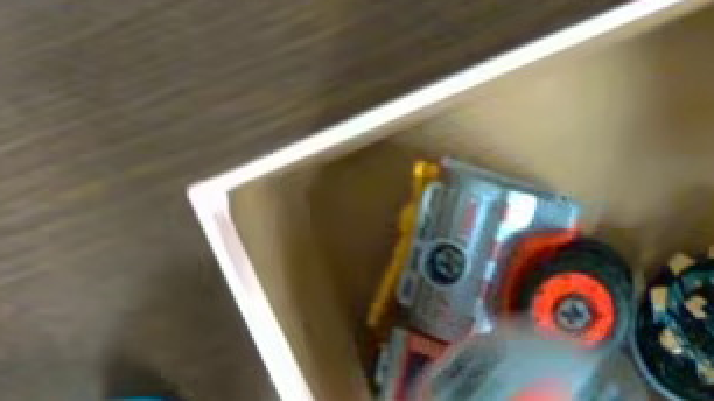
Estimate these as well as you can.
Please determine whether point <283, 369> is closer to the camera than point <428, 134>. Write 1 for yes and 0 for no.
1
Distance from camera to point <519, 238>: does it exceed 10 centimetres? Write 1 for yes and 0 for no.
1
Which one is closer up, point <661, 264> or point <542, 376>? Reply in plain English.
Weighing point <661, 264> against point <542, 376> for camera distance, the nearer is point <542, 376>.
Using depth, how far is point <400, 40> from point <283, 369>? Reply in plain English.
A straight line from point <400, 40> to point <283, 369> would be 13.3 centimetres long.
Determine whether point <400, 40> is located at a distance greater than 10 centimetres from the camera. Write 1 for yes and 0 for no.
1
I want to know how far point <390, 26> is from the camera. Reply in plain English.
Along the camera's viewing axis, point <390, 26> is 27.0 centimetres out.
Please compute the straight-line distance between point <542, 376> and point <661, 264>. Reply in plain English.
A string stretched from point <542, 376> to point <661, 264> would measure 9.7 centimetres.
